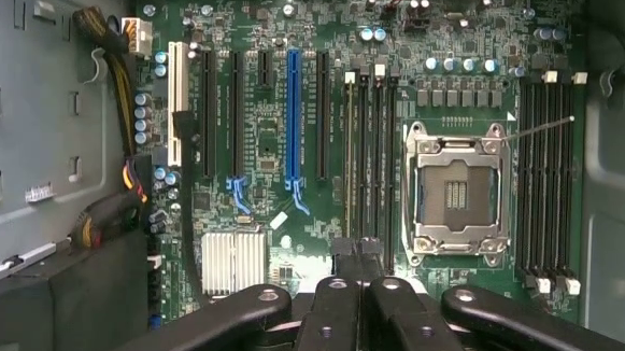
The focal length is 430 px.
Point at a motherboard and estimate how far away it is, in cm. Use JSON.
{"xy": [361, 112], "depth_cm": 29.6}
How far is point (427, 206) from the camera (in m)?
0.299
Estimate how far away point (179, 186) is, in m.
0.306
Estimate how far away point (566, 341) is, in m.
0.083
